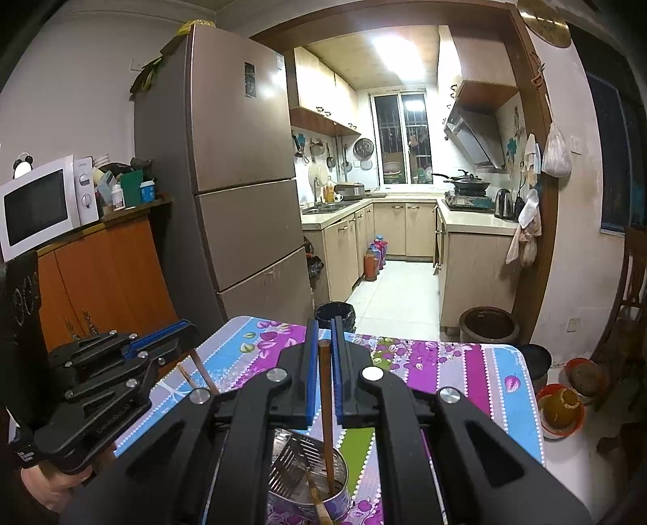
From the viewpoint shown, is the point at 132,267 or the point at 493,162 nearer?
the point at 132,267

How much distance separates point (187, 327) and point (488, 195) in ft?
7.04

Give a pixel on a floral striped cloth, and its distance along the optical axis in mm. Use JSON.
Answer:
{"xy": [445, 363], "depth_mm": 437}

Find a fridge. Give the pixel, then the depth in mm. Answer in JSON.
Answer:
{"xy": [235, 181], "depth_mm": 818}

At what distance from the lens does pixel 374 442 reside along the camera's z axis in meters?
0.30

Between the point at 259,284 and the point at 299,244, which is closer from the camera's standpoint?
the point at 259,284

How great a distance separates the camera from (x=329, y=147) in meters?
2.89

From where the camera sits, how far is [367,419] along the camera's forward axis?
0.06m

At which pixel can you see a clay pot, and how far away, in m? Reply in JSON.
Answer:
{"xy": [488, 323], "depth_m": 1.265}

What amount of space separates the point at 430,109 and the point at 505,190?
2019 mm

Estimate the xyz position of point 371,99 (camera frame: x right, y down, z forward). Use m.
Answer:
(0.626, -2.285, 2.770)

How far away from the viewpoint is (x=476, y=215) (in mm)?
1533

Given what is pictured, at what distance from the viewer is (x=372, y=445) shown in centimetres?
30.0

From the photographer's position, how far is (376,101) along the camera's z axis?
2.79 m

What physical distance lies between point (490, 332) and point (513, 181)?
104.3cm

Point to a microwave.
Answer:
(41, 201)

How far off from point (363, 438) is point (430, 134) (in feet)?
11.30

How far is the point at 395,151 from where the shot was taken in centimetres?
301.8

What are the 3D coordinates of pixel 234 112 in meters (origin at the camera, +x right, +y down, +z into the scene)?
(-0.334, -0.572, 0.745)

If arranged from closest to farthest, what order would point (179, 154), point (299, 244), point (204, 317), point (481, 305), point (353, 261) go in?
point (179, 154), point (204, 317), point (299, 244), point (481, 305), point (353, 261)

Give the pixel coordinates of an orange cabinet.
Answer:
(101, 274)

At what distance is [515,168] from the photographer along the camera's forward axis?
4.014 feet
